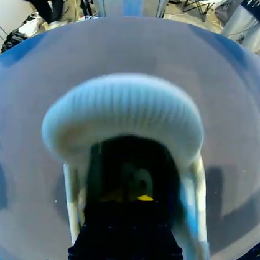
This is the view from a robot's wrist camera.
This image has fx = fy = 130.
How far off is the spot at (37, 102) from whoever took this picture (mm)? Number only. 147
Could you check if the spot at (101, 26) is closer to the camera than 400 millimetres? yes
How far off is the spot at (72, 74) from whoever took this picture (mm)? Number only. 154
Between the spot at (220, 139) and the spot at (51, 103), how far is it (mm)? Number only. 227
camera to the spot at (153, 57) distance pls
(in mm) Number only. 160
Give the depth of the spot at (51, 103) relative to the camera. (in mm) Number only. 148
